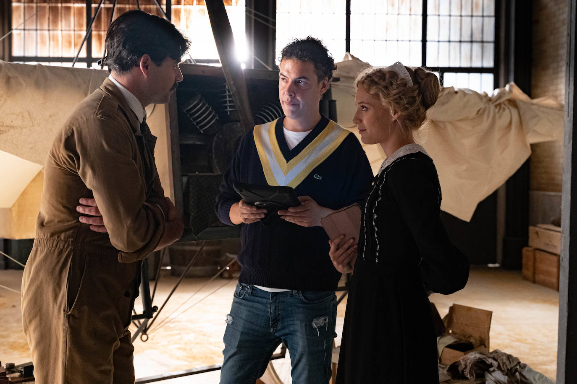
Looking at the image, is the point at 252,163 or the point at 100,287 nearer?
the point at 100,287

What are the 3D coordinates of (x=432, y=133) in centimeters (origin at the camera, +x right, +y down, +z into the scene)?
(105, -43, 396)

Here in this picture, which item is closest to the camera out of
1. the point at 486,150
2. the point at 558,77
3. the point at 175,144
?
the point at 175,144

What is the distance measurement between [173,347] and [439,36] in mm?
5921

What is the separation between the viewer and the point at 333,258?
1.63m

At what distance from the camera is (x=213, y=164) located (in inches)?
102

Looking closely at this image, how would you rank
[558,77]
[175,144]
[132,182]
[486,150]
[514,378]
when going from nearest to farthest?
[132,182], [175,144], [514,378], [486,150], [558,77]

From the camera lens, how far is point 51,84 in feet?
9.11

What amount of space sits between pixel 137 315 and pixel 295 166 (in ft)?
6.45

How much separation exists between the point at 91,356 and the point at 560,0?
7940 millimetres

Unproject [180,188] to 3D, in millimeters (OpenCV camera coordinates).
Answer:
(-497, -18, 2510)

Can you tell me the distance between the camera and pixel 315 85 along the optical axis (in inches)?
71.2

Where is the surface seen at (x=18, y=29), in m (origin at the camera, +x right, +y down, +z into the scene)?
(-3.63, -2.18, 7.32)

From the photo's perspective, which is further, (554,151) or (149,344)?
(554,151)

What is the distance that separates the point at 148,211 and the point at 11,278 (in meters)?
6.22

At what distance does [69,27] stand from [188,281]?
12.3 feet

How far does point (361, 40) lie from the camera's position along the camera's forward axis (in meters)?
7.79

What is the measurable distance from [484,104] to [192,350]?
9.81 ft

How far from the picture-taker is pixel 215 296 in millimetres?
6215

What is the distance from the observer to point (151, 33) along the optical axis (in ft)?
5.03

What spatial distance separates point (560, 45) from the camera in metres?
7.32

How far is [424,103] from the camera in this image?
1489mm

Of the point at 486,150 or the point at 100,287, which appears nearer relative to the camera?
the point at 100,287
